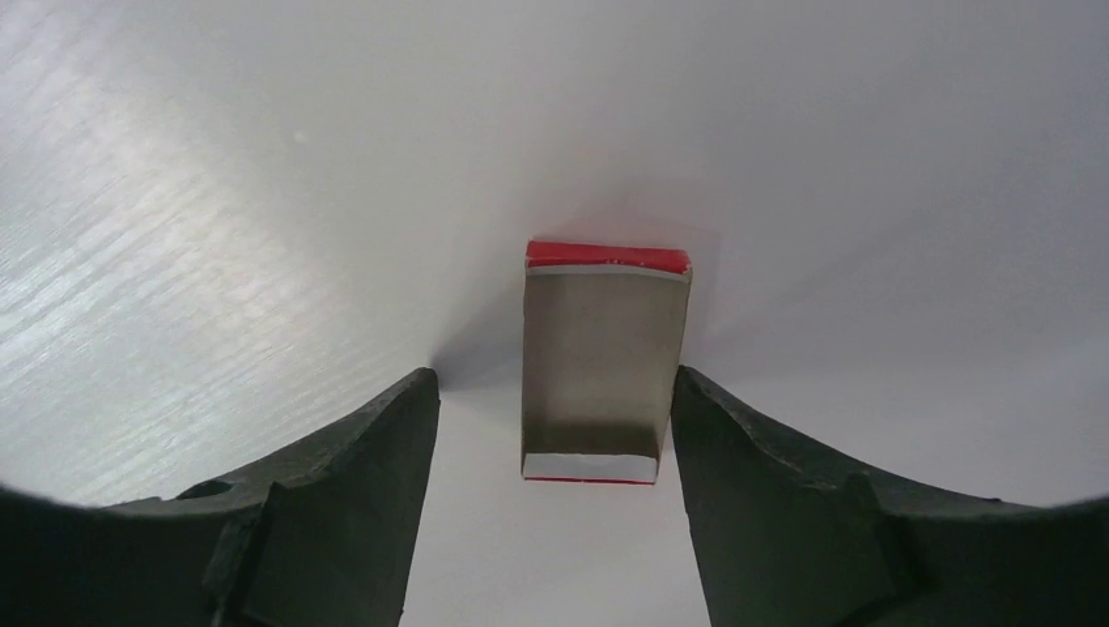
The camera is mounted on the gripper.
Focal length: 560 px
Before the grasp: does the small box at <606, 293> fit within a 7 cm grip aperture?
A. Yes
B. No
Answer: A
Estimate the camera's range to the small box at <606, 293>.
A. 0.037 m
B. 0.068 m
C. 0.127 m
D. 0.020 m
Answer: C
